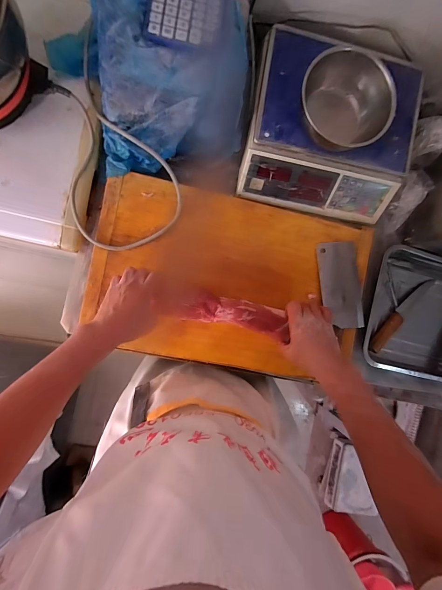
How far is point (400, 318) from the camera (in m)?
0.680
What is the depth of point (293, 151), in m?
0.516
